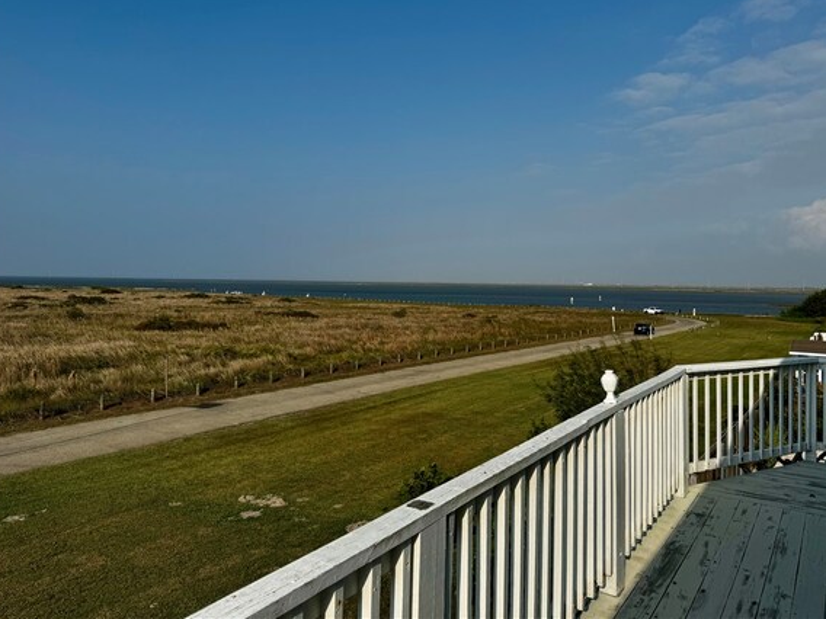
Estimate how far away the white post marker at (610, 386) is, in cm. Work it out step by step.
Edge pixels: (608, 369), (611, 403)
True size parallel to the image plane ≈ 19.2 cm
Size in pixels = √((611 - 608)² + (403 - 369)²) = 34 px
Focal length ≈ 570 px
Depth = focal length × true size / size in pixels = 570 × 19.2 / 34 = 321.9 cm
